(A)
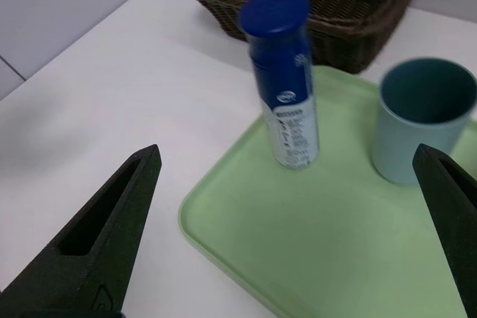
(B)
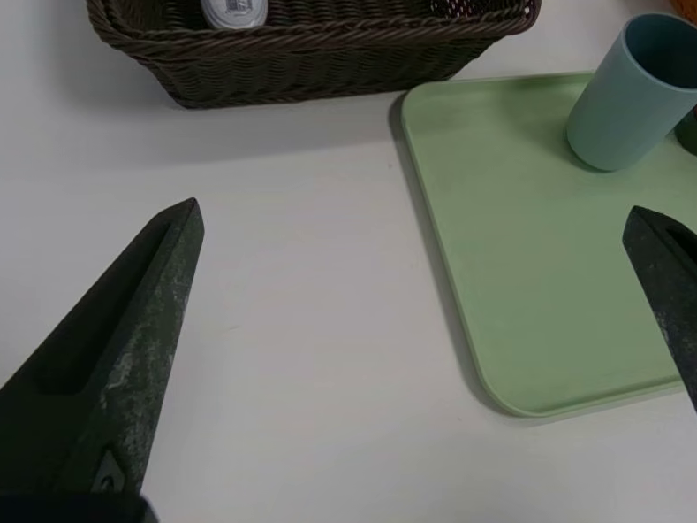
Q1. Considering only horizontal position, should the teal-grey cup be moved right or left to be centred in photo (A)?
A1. Left.

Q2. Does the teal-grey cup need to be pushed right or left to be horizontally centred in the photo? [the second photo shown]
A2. Left.

